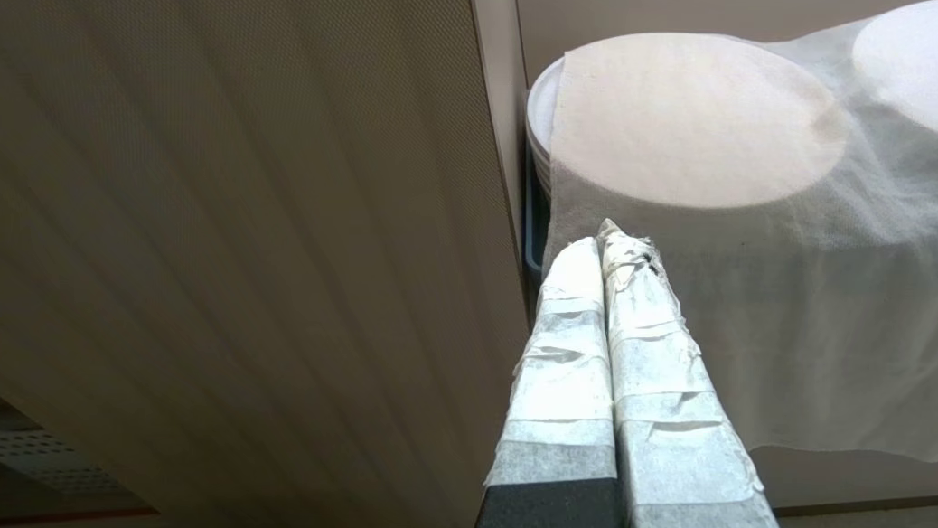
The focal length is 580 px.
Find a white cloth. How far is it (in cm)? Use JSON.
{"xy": [902, 293], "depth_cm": 40.1}
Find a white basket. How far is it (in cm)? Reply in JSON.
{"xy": [31, 451], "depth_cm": 61.3}
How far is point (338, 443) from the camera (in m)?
0.50
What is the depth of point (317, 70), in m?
0.26
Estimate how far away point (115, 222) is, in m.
0.32
